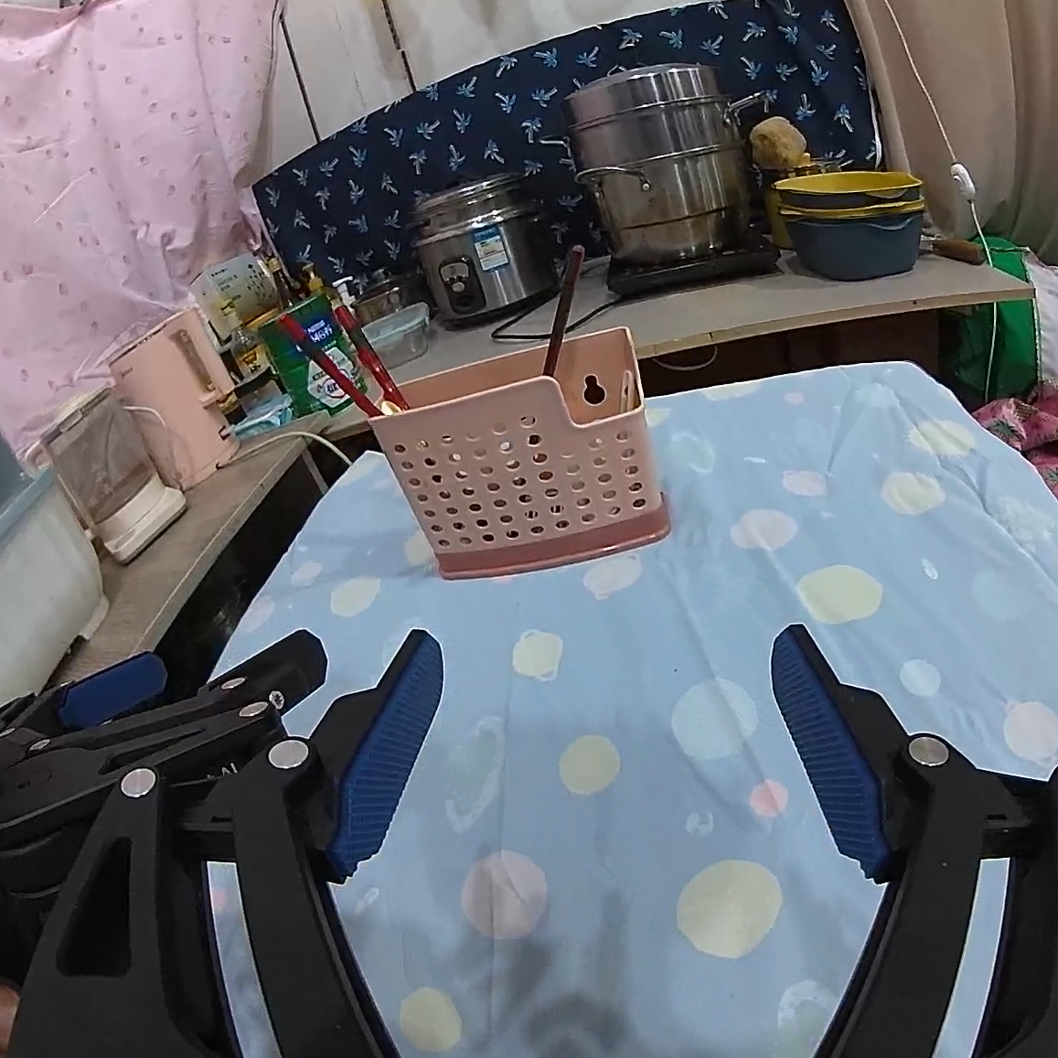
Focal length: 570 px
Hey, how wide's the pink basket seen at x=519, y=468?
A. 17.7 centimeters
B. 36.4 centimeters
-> A
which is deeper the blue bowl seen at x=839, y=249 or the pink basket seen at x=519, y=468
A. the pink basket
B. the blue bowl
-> B
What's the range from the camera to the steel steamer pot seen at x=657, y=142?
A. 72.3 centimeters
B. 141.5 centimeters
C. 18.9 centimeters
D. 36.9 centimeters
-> A
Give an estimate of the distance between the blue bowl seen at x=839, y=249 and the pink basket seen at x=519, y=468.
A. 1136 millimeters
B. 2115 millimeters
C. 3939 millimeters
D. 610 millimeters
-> D
